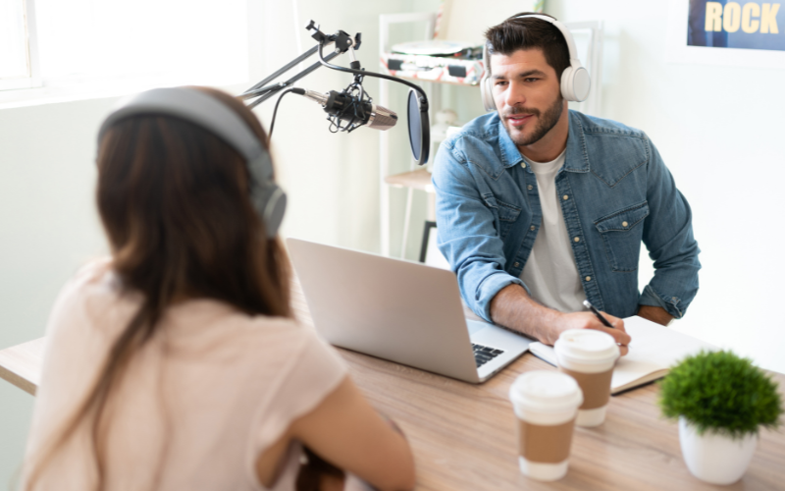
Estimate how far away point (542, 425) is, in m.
0.83
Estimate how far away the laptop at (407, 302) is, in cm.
111.9
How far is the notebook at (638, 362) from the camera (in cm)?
116.2
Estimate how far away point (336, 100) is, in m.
1.24
